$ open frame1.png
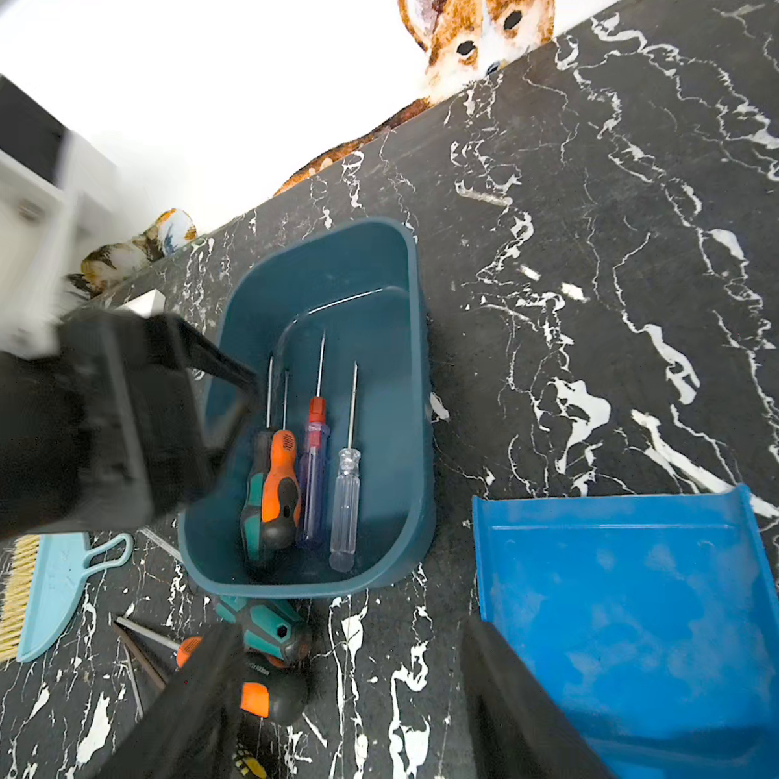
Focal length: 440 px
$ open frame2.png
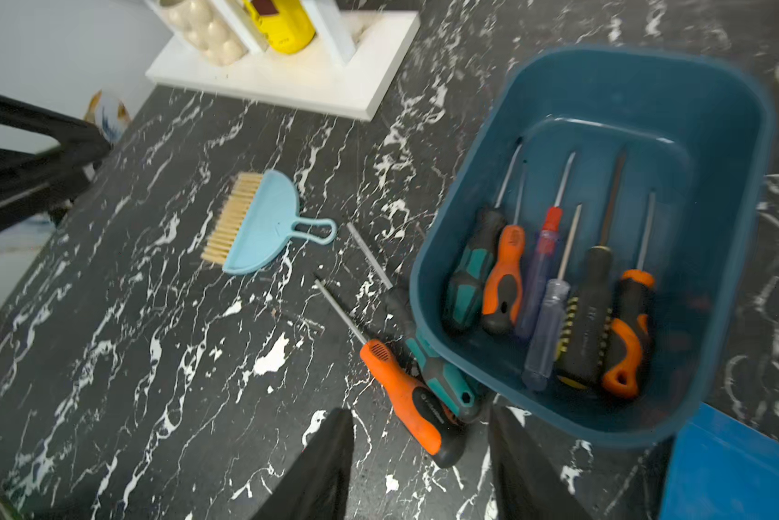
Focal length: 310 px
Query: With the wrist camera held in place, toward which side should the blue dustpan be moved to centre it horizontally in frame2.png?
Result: right
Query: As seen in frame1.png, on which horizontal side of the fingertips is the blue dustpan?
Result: right
